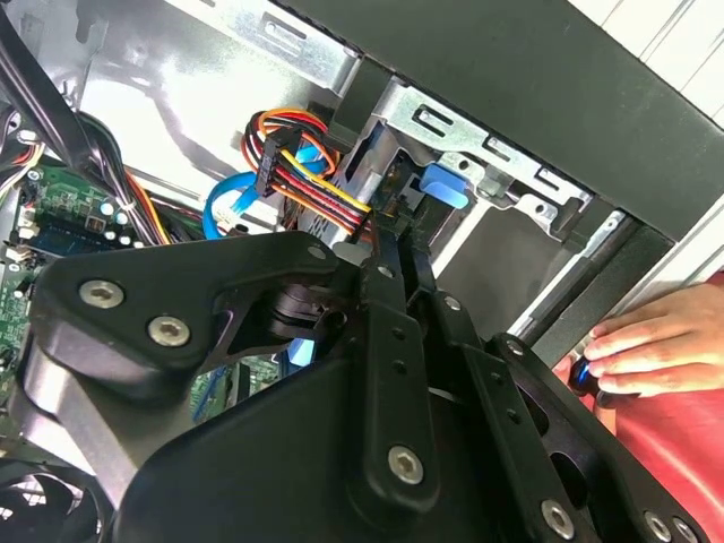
[INFO] measured depth of the point at (550, 362) (centimetres): 18.7
[INFO] measured depth of the point at (123, 355) (centimetres): 6.7
[INFO] measured depth of the point at (518, 354) (centimetres): 12.1
[INFO] measured depth of the point at (131, 63) (centimetres): 26.1
